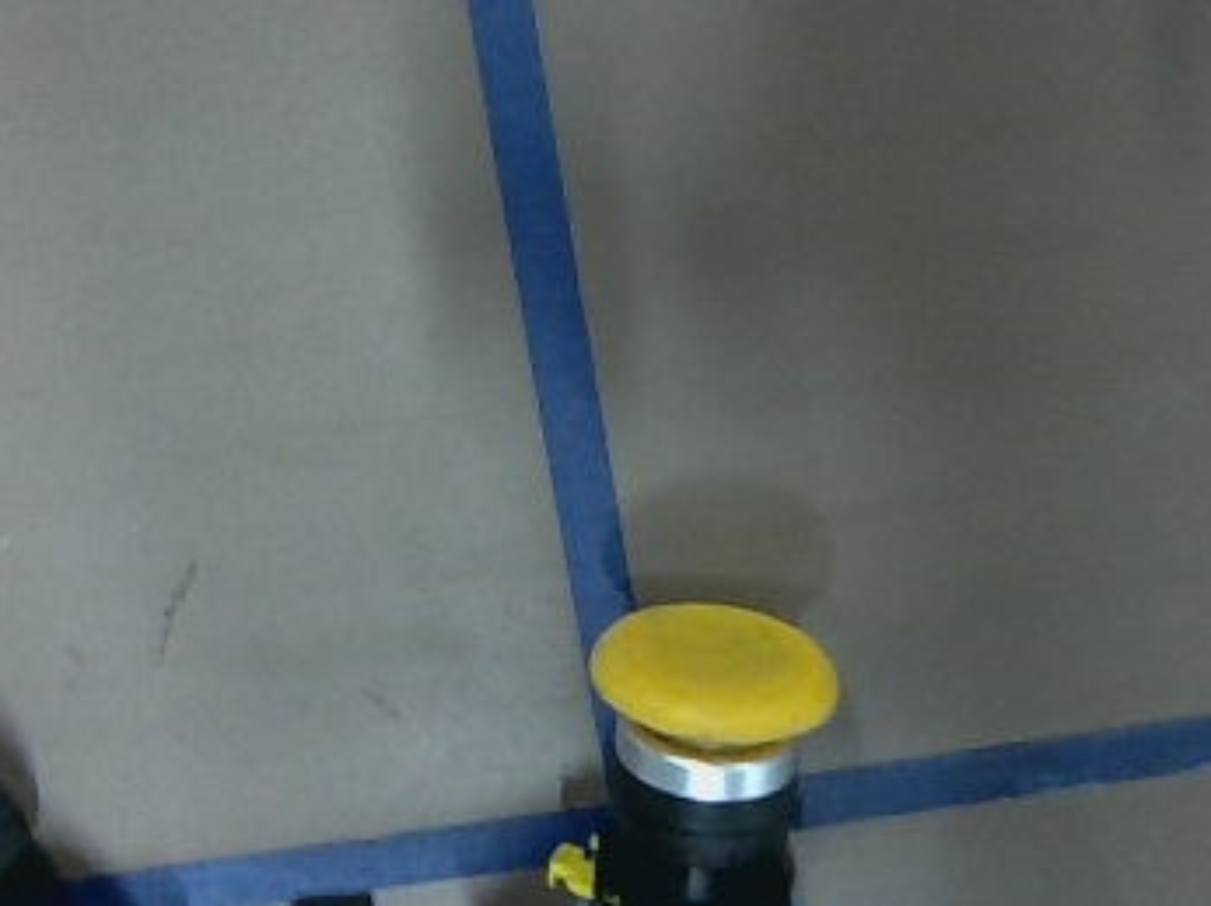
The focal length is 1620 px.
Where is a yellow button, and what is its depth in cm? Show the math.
Location: (719, 676)
Edges: (599, 647), (833, 705)
Apparent span = √((833 − 599)² + (705 − 647)²) = 241 px
Physical span ≈ 3.7 cm
Depth = focal length × physical span / apparent span = 1620 × 3.7 / 241 = 24.9 cm
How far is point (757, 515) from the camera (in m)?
0.267
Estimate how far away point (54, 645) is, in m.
0.266
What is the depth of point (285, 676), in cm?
26.9
